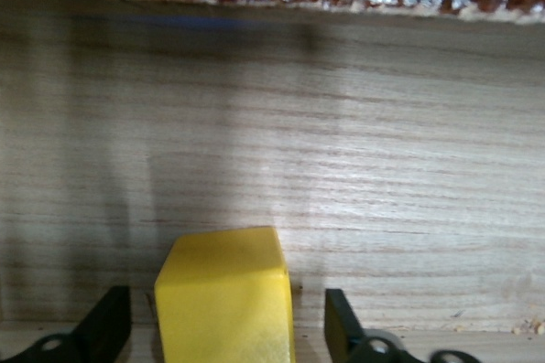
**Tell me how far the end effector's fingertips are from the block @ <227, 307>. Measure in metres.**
0.035

